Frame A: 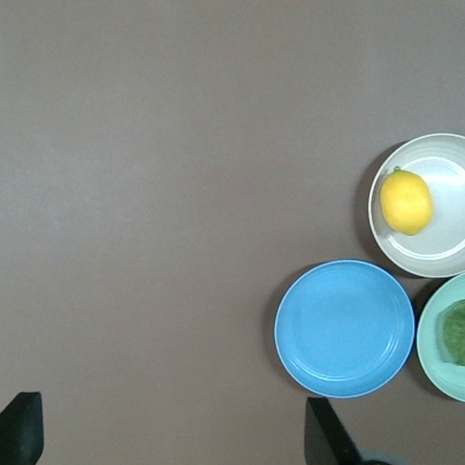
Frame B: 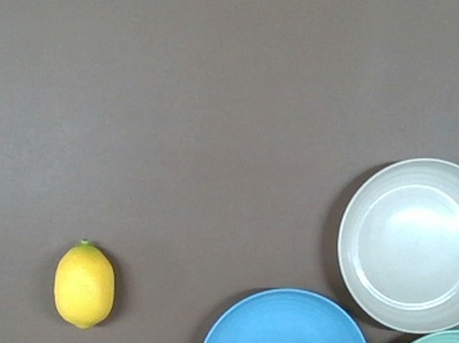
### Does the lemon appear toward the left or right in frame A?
right

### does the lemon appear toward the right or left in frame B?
left

